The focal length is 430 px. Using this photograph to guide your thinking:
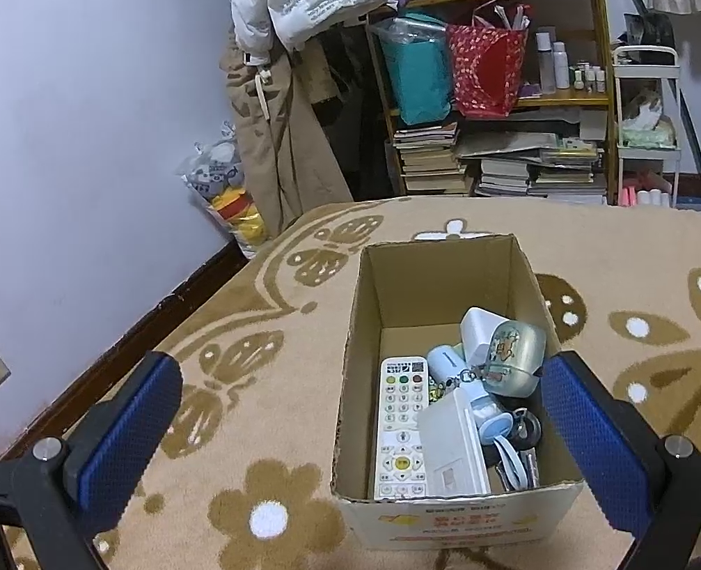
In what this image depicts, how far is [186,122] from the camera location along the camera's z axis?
1.265 m

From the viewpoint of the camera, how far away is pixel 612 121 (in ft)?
3.119

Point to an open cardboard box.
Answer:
(365, 327)

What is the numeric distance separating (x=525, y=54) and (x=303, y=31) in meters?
0.645

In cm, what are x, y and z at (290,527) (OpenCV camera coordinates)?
(-4.8, 19.5, 30.2)

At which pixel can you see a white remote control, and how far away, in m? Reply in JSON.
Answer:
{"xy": [402, 424], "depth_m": 0.336}

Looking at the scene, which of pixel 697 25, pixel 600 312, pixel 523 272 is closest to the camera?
pixel 523 272

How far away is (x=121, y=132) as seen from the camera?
108.6 cm

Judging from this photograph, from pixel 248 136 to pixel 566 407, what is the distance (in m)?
1.281

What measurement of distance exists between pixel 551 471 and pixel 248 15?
1137 millimetres

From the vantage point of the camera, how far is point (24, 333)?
3.007ft

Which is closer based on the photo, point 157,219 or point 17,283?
point 17,283

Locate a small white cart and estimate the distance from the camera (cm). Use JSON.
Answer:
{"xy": [647, 111], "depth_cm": 90.5}

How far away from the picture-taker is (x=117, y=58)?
1.018 m

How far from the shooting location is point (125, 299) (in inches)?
46.75

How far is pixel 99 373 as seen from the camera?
1.113 meters

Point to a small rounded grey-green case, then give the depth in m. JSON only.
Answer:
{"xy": [515, 348], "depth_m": 0.283}

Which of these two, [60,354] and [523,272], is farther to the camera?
[60,354]

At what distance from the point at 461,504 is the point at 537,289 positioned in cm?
17.9

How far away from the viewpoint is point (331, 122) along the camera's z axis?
1.315m

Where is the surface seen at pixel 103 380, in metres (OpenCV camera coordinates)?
(-0.742, 0.308, 1.126)
